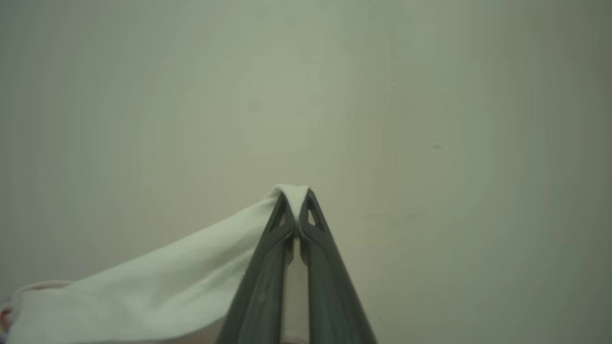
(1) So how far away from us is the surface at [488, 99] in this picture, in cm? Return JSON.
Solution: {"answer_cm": 30.5}
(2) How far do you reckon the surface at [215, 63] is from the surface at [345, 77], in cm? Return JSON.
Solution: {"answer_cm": 18.6}
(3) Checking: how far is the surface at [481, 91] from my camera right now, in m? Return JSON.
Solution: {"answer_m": 0.306}
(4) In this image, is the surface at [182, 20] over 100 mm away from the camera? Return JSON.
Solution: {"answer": true}
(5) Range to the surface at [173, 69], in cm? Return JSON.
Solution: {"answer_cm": 33.9}
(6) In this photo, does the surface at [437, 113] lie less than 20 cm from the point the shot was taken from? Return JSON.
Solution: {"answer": false}
